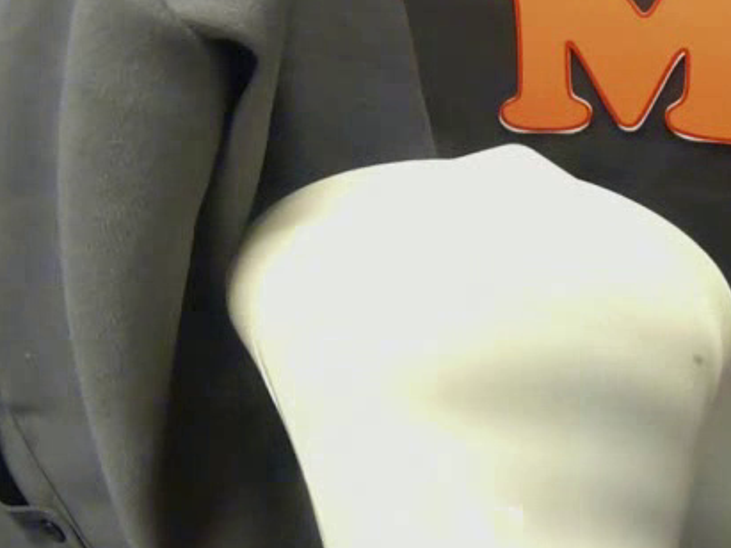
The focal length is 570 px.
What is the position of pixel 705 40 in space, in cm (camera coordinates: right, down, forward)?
(42.1, -39.1, 61.6)

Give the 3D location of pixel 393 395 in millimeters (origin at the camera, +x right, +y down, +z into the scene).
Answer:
(4, 21, 84)

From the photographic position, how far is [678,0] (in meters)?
0.608

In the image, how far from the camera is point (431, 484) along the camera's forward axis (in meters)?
0.077

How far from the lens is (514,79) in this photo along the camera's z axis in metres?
0.777

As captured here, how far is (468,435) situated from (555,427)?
1.3cm

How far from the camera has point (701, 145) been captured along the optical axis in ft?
2.241

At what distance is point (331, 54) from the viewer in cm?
13.0

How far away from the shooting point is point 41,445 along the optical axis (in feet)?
0.662

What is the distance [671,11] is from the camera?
621 mm

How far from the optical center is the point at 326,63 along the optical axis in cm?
13.0

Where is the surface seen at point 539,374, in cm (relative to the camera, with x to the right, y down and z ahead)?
(2.5, 1.7, 8.0)

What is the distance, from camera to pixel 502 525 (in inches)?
2.83

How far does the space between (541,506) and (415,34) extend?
2.884 ft

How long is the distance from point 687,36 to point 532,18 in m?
0.217
